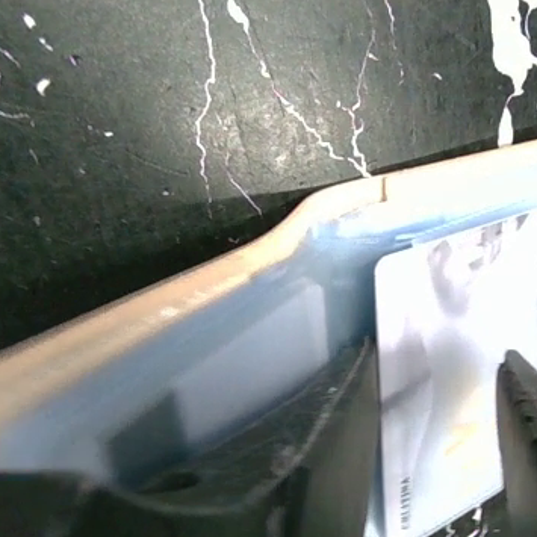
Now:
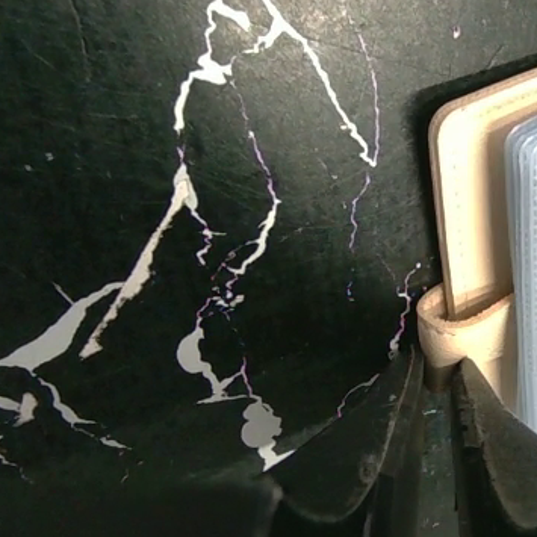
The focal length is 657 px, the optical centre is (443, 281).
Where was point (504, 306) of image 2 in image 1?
hidden
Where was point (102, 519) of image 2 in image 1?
on the gripper
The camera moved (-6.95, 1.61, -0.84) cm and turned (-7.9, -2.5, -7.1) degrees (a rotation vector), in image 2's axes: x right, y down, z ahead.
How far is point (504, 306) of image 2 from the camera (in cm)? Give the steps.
Same point in image 1: hidden, so can't triangulate
Depth by eye ≈ 13.4 cm
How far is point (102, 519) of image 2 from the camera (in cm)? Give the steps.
Same point in image 1: it moves with the camera, so can't triangulate
Depth by eye ≈ 3.3 cm
